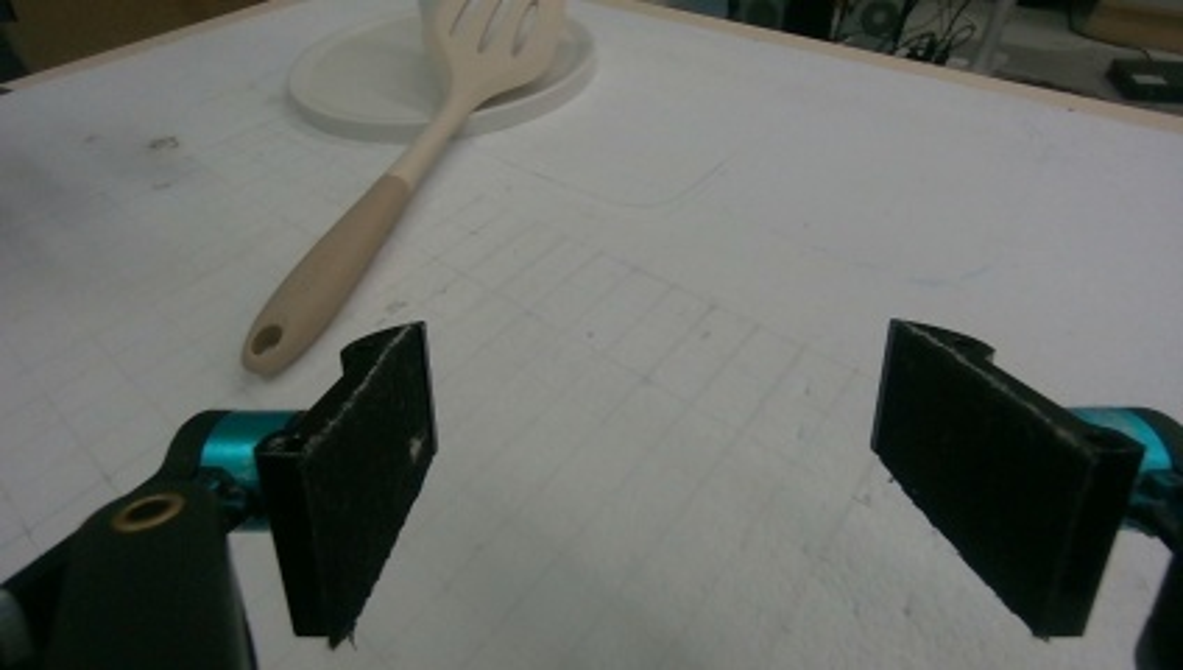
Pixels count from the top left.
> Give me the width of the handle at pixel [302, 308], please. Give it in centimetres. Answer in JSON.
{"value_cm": 2.2}
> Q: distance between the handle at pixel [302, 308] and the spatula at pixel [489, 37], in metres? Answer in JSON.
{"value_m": 0.214}
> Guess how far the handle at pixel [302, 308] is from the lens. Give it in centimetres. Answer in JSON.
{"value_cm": 23.4}
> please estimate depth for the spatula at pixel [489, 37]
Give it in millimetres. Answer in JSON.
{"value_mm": 359}
